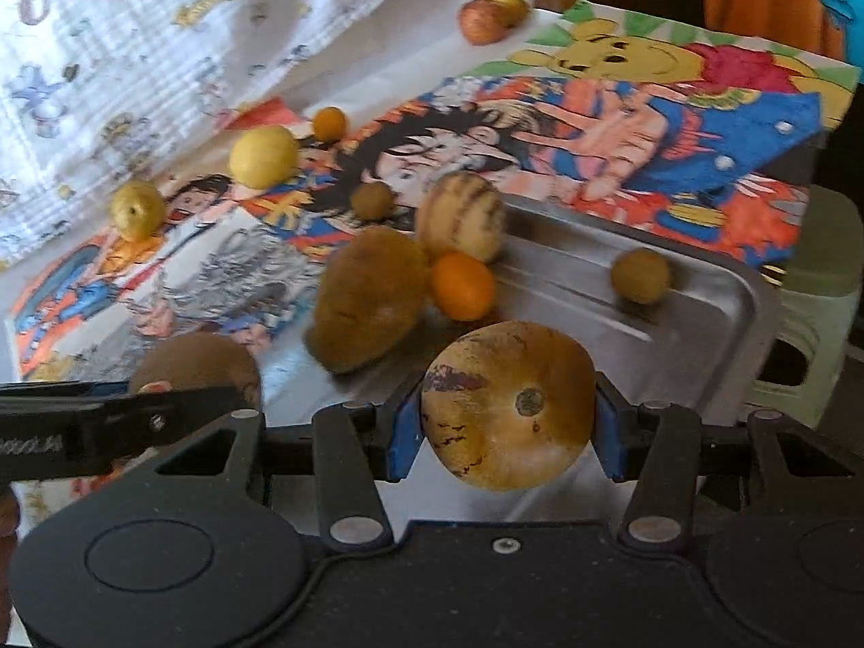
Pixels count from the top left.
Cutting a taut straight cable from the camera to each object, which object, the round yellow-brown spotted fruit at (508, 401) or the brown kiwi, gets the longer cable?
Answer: the brown kiwi
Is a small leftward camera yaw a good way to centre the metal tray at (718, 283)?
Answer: no
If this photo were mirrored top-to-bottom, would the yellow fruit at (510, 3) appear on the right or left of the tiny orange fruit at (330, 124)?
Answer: right
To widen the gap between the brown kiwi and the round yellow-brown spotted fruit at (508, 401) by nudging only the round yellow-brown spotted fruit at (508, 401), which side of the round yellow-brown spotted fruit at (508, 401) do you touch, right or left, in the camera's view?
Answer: left
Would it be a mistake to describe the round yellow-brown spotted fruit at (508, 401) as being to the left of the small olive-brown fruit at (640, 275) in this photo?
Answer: no
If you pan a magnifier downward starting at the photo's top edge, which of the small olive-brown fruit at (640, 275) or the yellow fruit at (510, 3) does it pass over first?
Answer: the yellow fruit
